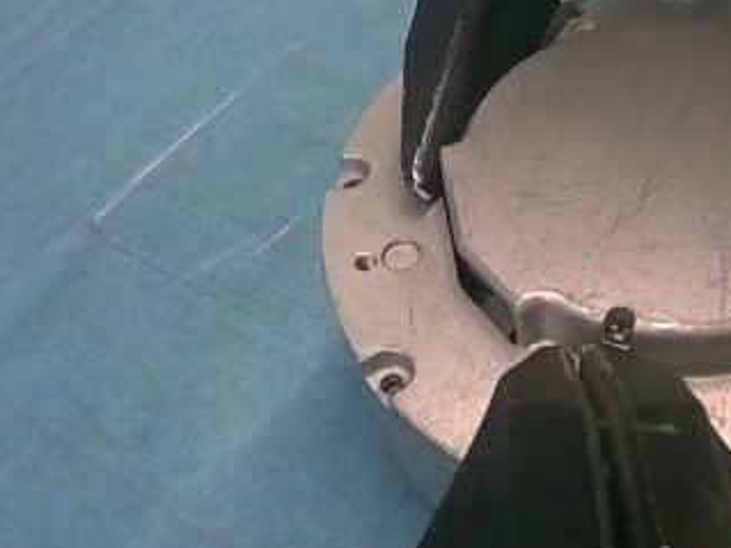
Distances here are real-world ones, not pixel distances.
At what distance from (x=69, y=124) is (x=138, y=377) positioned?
0.247 feet

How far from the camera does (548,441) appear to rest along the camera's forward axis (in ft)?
0.240

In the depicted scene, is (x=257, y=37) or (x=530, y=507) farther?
(x=257, y=37)

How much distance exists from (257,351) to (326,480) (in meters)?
0.029

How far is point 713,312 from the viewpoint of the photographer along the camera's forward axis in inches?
3.94

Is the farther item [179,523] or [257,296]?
[257,296]

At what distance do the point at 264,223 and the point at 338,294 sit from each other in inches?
2.55

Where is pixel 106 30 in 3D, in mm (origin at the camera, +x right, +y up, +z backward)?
(-63, 60, -233)

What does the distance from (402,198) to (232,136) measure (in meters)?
0.082

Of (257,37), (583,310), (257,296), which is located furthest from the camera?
(257,37)

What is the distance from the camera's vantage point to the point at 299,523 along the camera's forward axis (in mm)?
142

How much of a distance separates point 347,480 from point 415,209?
4.7cm

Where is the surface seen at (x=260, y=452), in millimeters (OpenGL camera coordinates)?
(-17, -30, -151)

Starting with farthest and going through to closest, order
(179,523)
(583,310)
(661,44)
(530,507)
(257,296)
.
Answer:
(257,296)
(179,523)
(661,44)
(583,310)
(530,507)

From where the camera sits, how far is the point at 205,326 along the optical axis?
16.9 centimetres

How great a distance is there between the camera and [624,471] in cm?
6.9

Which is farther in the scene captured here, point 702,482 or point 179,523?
point 179,523

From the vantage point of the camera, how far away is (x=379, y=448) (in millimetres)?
146

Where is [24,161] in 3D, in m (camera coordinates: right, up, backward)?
(-0.075, 0.025, -0.209)

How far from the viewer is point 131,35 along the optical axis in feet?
0.752

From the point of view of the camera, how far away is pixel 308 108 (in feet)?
0.653

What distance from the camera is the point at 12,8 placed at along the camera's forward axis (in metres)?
0.249

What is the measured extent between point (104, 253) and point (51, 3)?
94 millimetres
